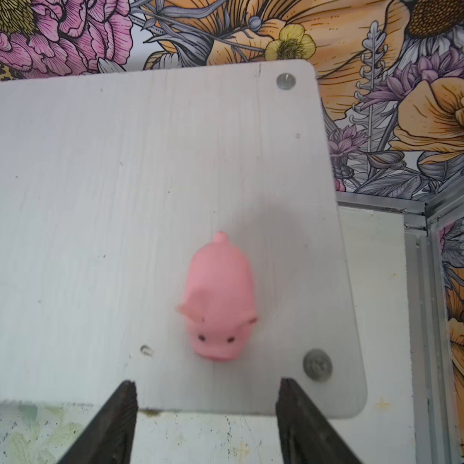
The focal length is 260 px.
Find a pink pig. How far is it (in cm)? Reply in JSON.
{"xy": [218, 310], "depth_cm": 10.0}
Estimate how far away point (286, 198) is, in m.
0.143
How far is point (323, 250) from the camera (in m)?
0.132
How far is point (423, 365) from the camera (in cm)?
42.5
